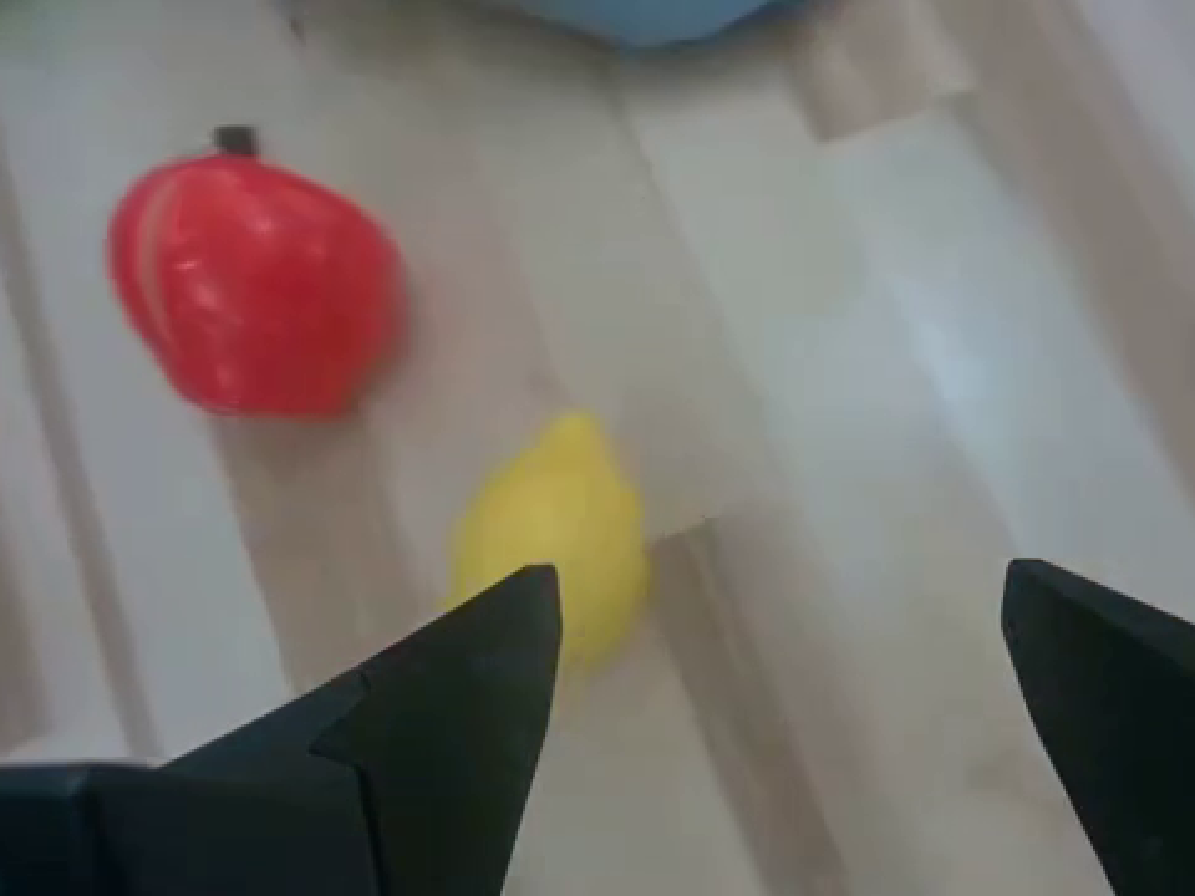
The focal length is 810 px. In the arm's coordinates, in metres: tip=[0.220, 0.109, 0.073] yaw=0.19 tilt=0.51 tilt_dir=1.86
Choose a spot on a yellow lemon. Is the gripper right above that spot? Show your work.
Yellow lemon: at (551, 511)
Going straight down, the gripper lands at: (772, 581)
Gap right in the image ≈ -0.045 m
Gap up in the image ≈ 0.015 m
Image right, in the arm's axes = (cos(yaw), sin(yaw)) = (cos(0.19), sin(0.19)) = (0.982, 0.189)
Image up, in the arm's axes = (-sin(yaw), cos(yaw)) = (-0.189, 0.982)
Move = gap right × image right + gap up × image up = -0.045 × (0.982, 0.189) + 0.015 × (-0.189, 0.982) = (-0.047, 0.006) m
Goal = tip + move = (0.220, 0.109) + (-0.047, 0.006) = (0.173, 0.115) m
Distance to move = √((-0.047)² + 0.006²) = 0.047 m
Lined up (within 0.02 m)? 0.047 ≥ 0.02, so no
